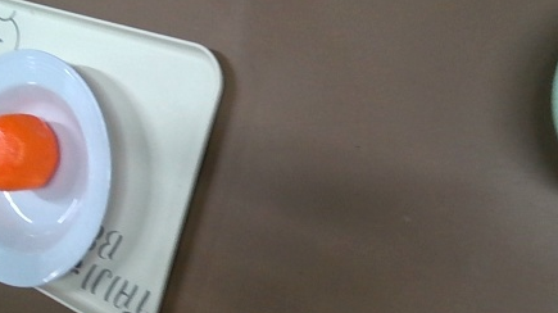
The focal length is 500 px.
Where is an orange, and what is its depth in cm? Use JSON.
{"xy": [14, 149], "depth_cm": 44.8}
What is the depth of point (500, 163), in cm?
32.6
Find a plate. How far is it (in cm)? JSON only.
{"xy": [26, 236], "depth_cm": 49.4}
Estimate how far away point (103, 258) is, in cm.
46.7
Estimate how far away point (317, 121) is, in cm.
37.8
